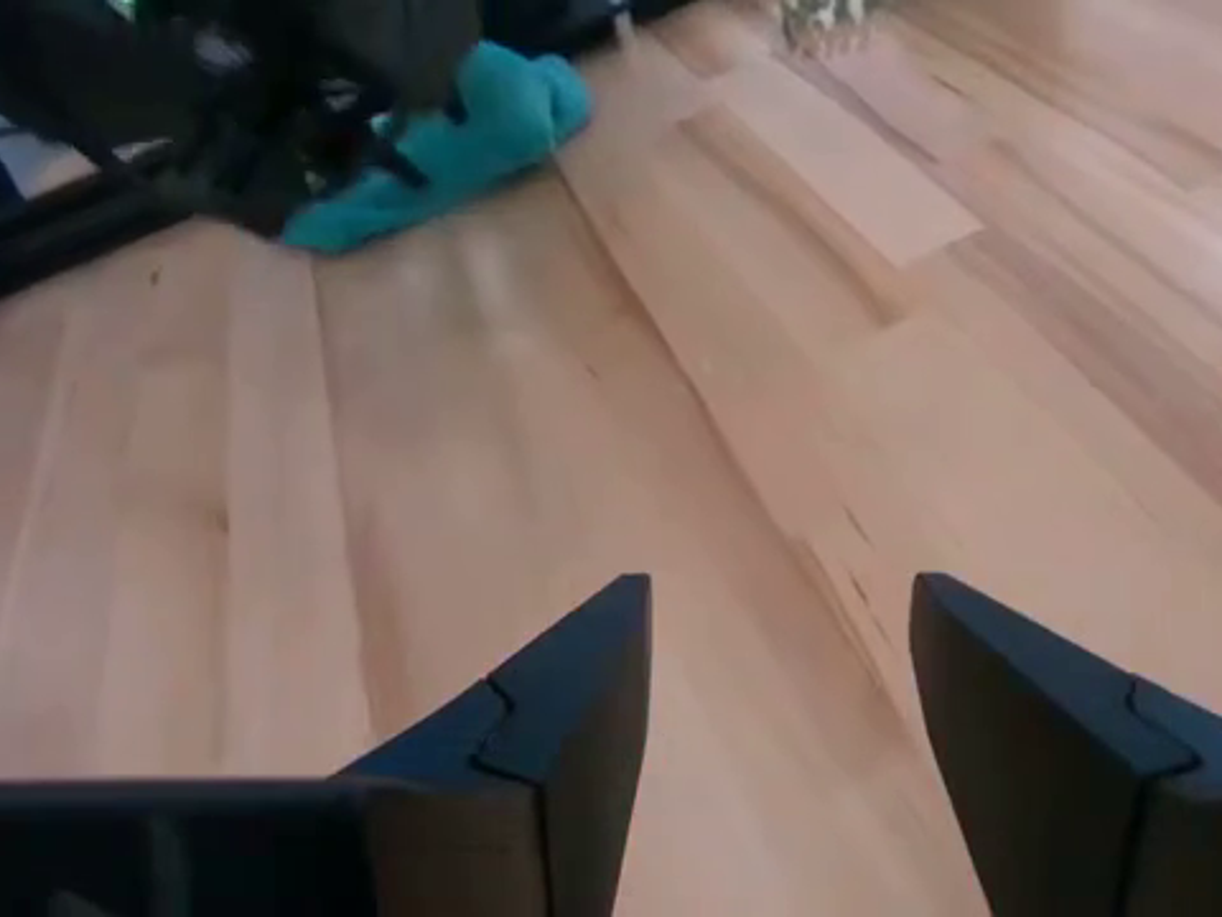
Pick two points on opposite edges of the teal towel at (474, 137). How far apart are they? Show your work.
Real size ≈ 14.6 cm
Endpoints: (353, 249), (560, 59)
Size in the image = sqrt((560 - 353)^2 + (249 - 59)^2) = 281 px
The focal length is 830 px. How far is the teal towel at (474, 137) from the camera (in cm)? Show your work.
Distance = focal length * real size / size in the image = 830 * 14.6 / 281 = 43.1 cm
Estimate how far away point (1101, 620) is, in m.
0.222
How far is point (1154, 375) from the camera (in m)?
0.268
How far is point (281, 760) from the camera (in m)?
0.248
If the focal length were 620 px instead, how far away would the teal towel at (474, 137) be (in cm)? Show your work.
Distance = focal length * real size / size in the image = 620 * 14.6 / 281 = 32.2 cm
